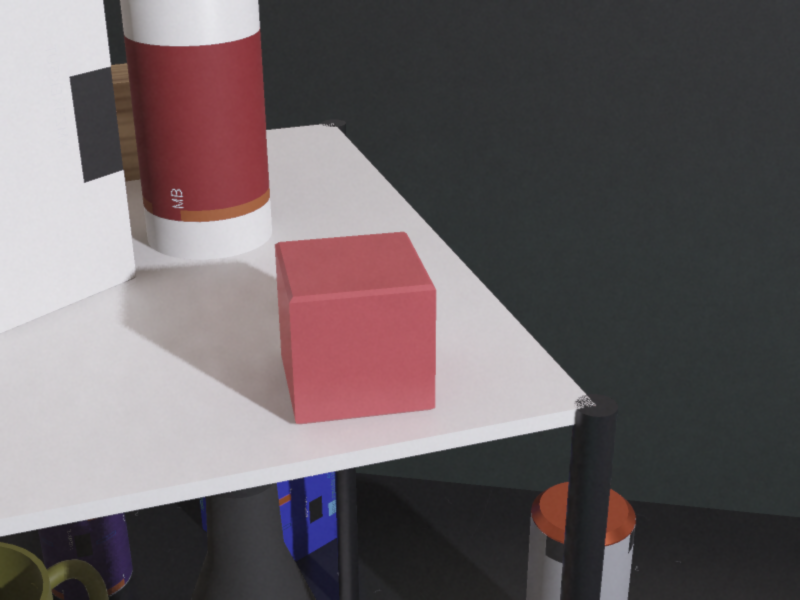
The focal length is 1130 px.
Query: What's the camera depth reading for the block seen at (356, 327) (cm)? A rough figure will do. Just the number.
Result: 31
Query: From this vantage point, how far off is pixel (694, 188) (cm)? A rough figure will do. Just the number.
Result: 103
Query: Estimate how far from the lens pixel (113, 50) is. I need it in cm. A rough figure will do. Just the number.
Result: 107
Query: Which is closer: pixel (14, 105), pixel (107, 553)?
Result: pixel (14, 105)
Query: Please tell me the depth of pixel (117, 326) as seen from the camera. I need it in cm. A rough figure will do. Just the number.
Result: 37
Query: How far do you reckon pixel (107, 553) is from the block seen at (356, 327) (cm)? A rough figure will do. Just the number.
Result: 45
Query: Pixel (50, 93) vs pixel (290, 530), which is nearer the lens?
Result: pixel (50, 93)
Query: For the log: distance between pixel (50, 93) and pixel (113, 50) (cm)? A rough figure will do. Just the number.
Result: 75
